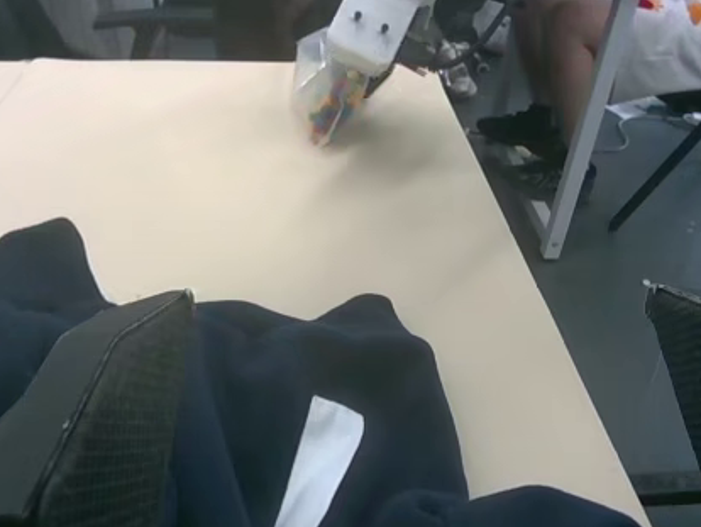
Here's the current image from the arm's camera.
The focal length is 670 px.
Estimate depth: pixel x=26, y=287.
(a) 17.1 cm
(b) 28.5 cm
(b) 28.5 cm
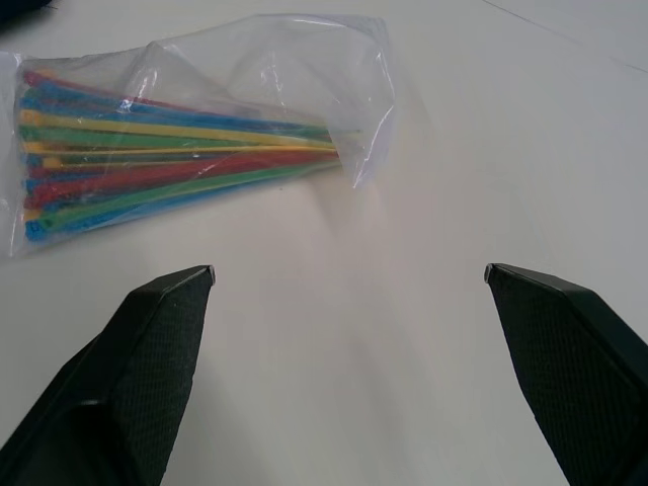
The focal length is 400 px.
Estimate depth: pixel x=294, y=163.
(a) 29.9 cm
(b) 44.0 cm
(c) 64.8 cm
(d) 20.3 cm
(d) 20.3 cm
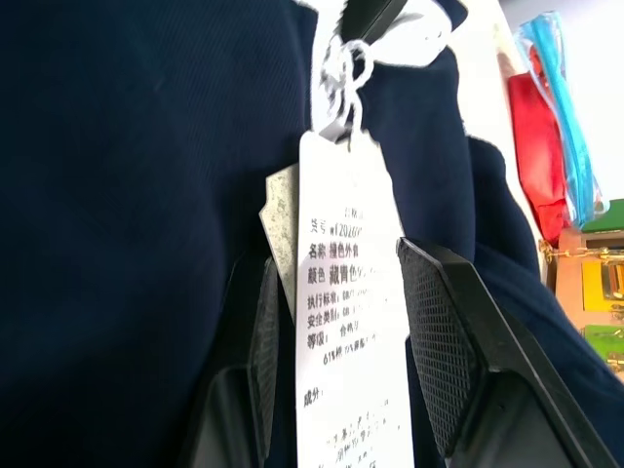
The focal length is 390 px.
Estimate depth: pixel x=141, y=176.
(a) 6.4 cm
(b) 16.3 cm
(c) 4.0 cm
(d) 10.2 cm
(a) 6.4 cm
